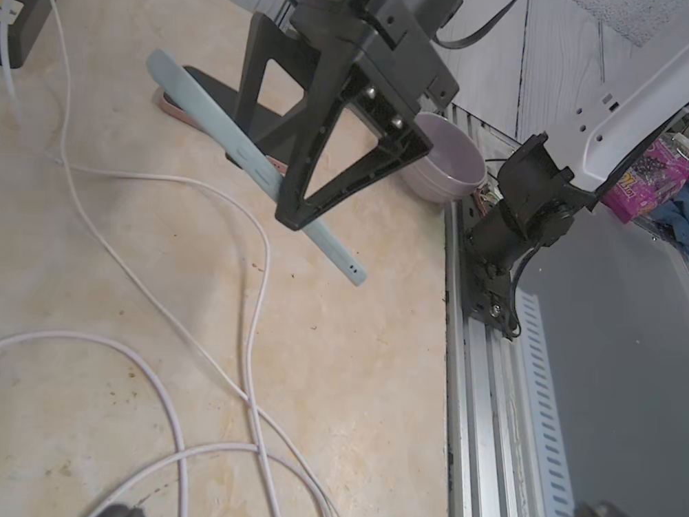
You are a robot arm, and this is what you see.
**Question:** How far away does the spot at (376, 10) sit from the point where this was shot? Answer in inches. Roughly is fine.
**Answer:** Depth: 7 in.

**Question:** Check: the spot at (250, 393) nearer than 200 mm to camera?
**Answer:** no

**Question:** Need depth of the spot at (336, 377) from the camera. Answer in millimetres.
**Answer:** Somewhere near 374 mm.

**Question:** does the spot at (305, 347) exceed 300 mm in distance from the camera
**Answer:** yes

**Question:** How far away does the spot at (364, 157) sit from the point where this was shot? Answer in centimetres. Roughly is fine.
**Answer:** Close to 22 cm.

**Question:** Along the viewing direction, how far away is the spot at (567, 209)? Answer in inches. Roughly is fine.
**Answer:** It's about 18 in away.

